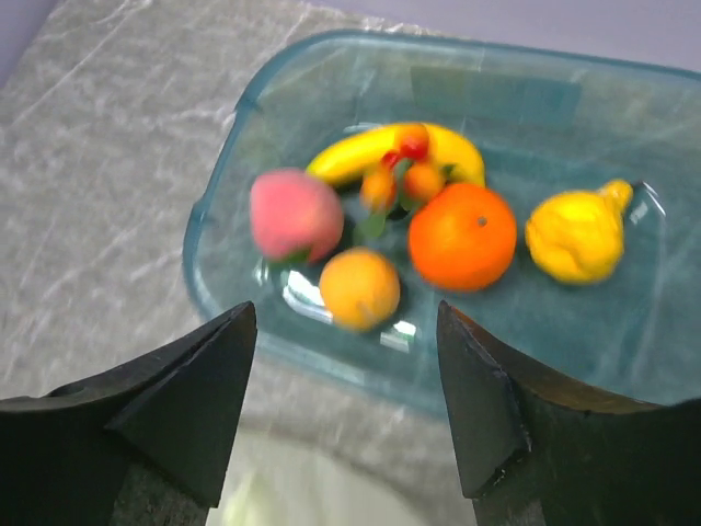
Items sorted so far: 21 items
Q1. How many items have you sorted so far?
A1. I have sorted 21 items so far.

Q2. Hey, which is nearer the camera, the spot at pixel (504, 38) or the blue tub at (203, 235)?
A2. The blue tub at (203, 235)

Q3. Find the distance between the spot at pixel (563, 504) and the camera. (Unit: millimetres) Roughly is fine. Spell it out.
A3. Sixty-one millimetres

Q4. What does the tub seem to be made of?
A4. Clear, tinted plastic

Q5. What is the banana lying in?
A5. The banana is lying in a bluish see-through tub.

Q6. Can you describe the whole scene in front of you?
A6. I see a bluish see-through tub on a grey, marble-patterned surface. It holds several fruit-like items, including a pink peach-like one, a yellow banana, a large orange one and a yellow one with a stubby neck. Two dark gripper fingers reach in from the bottom of the view, and something pale and blurry sits between them.

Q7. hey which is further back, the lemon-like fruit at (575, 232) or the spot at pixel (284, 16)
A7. The spot at pixel (284, 16)

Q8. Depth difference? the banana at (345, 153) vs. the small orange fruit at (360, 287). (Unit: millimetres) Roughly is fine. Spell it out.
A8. Forty-eight millimetres

